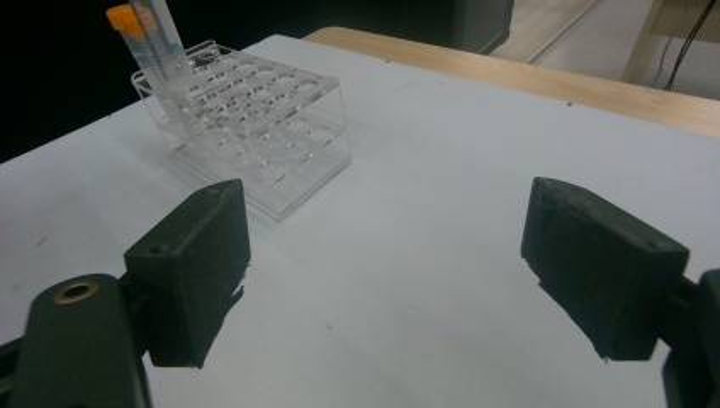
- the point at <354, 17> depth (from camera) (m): 1.309
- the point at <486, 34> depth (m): 1.653
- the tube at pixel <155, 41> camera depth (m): 0.245
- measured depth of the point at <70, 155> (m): 0.354
